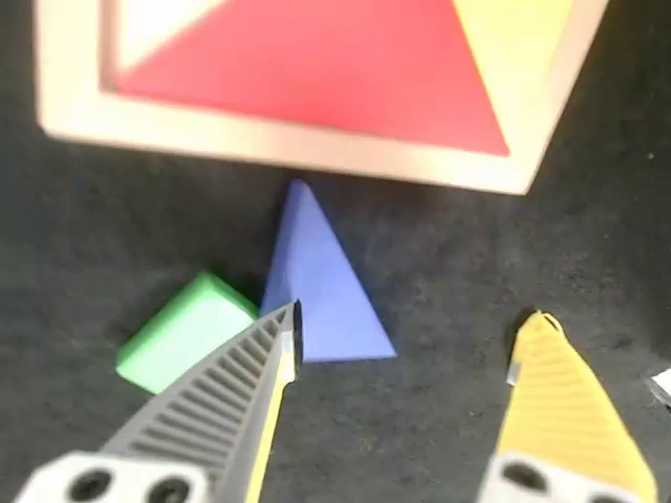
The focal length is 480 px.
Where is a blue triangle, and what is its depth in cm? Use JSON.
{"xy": [310, 269], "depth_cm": 12.7}
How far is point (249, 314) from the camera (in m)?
0.129
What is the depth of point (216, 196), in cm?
12.0
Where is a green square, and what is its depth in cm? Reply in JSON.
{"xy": [206, 314], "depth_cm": 12.5}
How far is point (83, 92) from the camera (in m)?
0.098
